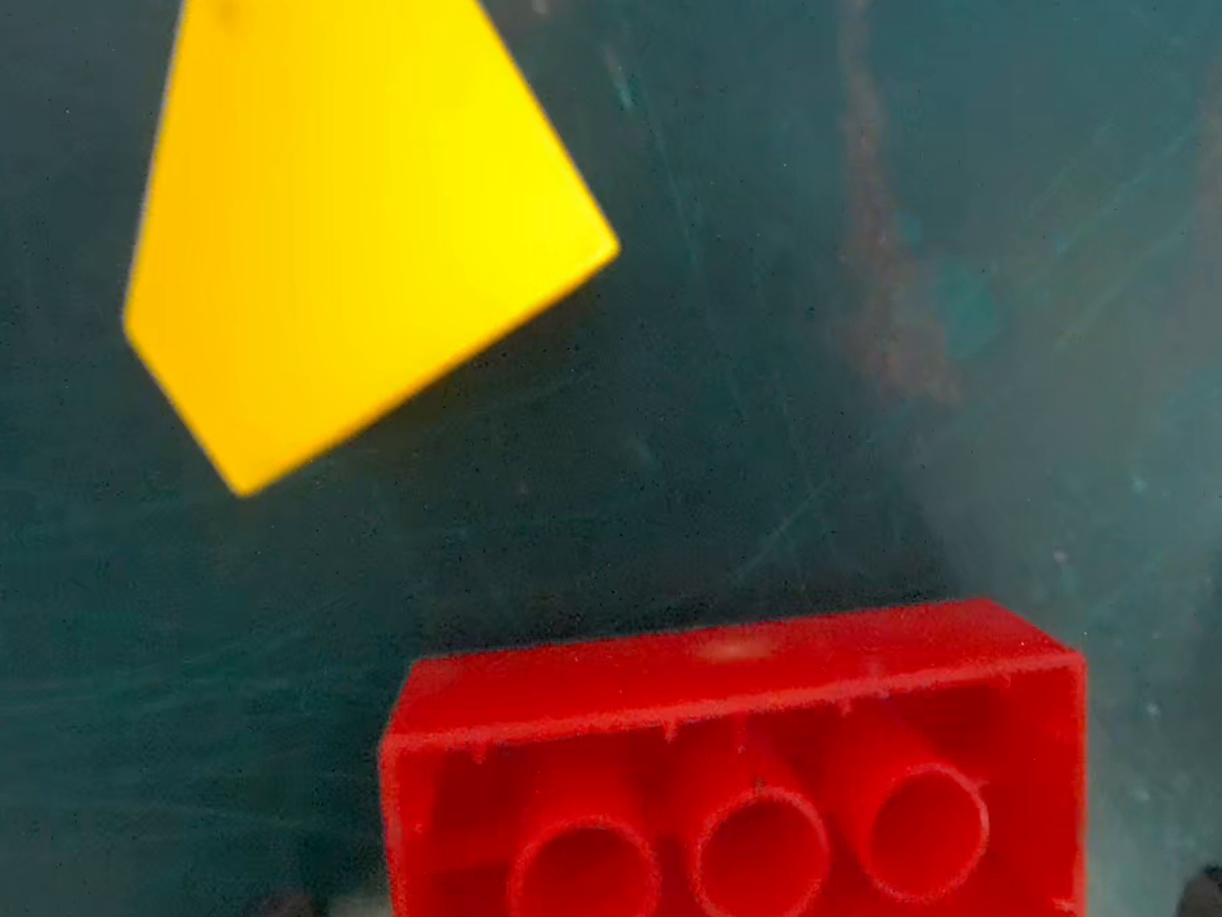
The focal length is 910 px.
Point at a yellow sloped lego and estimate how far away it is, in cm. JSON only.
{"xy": [348, 178], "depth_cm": 6.4}
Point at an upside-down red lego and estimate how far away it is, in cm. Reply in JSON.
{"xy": [737, 846], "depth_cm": 8.6}
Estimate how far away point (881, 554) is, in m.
0.11
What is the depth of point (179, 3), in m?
0.09
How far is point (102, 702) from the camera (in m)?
0.09
